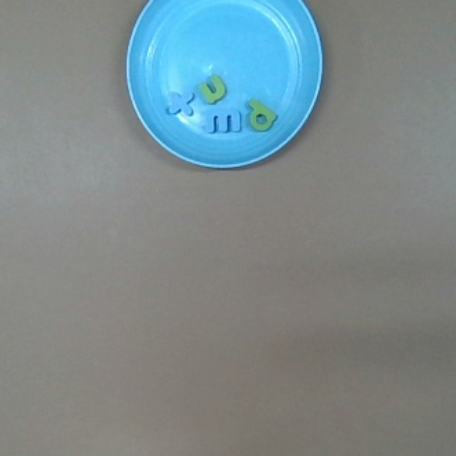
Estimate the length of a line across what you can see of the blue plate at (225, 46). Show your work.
Physical size ≈ 19.9 cm
Opposite edges: (127, 65), (321, 65)
Apparent size = 321 − 127 = 194 px
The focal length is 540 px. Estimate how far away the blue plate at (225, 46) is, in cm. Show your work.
Distance from the camera = focal length × physical size / apparent size = 540 × 19.9 / 194 = 55.4 cm
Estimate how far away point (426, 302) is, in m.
0.600
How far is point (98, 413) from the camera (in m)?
0.642
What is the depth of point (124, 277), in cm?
61.1
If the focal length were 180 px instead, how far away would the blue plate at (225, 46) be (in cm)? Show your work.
Distance from the camera = focal length × physical size / apparent size = 180 × 19.9 / 194 = 18.5 cm
